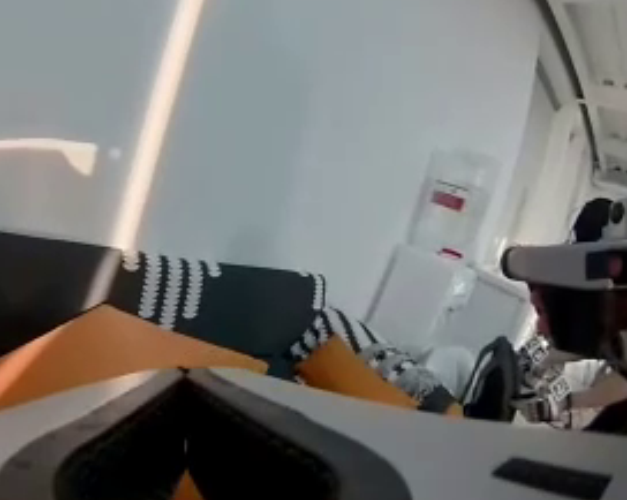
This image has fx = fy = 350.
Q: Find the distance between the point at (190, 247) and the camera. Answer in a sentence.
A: I'd estimate 38.3in.
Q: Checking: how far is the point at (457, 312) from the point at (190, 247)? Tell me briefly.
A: Somewhere around 49.3in.
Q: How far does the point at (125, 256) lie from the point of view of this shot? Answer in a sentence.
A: The camera is 31.9in from the point at (125, 256).
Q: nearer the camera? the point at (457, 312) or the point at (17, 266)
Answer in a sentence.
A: The nearer one is the point at (17, 266).
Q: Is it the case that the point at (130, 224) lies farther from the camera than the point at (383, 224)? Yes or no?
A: no
